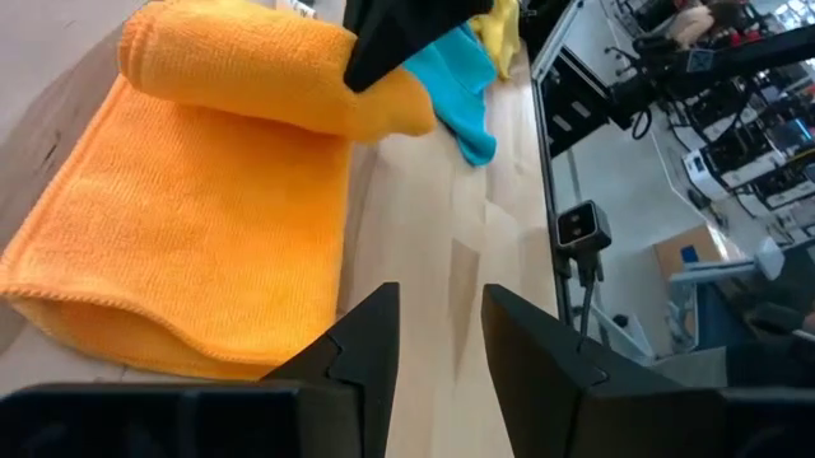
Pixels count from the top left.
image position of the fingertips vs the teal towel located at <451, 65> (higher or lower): lower
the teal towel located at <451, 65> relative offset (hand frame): right by 4 cm, then up by 7 cm, then forward by 42 cm
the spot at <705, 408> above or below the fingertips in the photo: below
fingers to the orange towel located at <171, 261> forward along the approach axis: 8 cm
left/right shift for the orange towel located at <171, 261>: left by 13 cm
